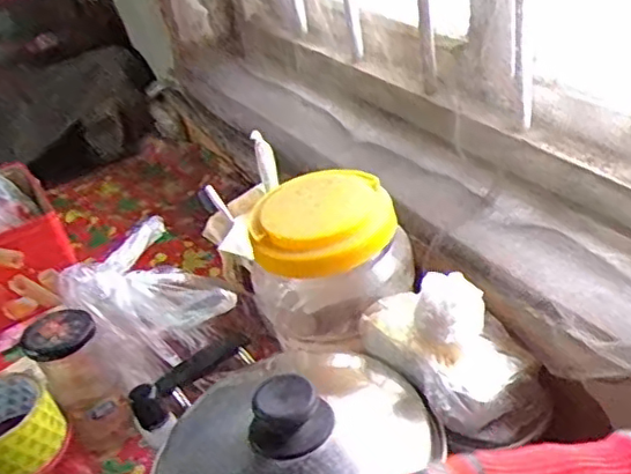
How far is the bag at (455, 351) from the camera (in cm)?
51.4
